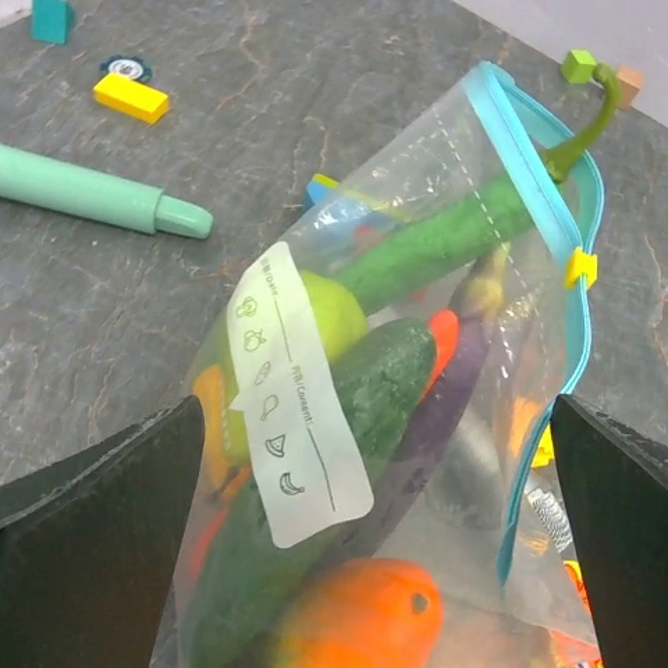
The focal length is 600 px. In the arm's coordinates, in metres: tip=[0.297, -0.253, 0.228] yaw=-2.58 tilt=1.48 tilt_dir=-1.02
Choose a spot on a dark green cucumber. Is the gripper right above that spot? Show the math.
Dark green cucumber: at (251, 578)
Where the gripper would land: (338, 504)
Error right in the image ≈ -0.027 m
Error up in the image ≈ -0.018 m
Image right, in the arm's axes = (cos(yaw), sin(yaw)) = (cos(-2.58), sin(-2.58)) = (-0.846, -0.533)
Image up, in the arm's axes = (-sin(yaw), cos(yaw)) = (0.533, -0.846)
Move = error right × image right + error up × image up = -0.027 × (-0.846, -0.533) + (-0.018) × (0.533, -0.846) = (0.013, 0.030) m
New position = tip + move = (0.297, -0.253) + (0.013, 0.030) = (0.310, -0.223) m
Length of the move = √(0.013² + 0.030²) = 0.033 m
Lined up (within 0.02 m)? 0.033 ≥ 0.02, so no
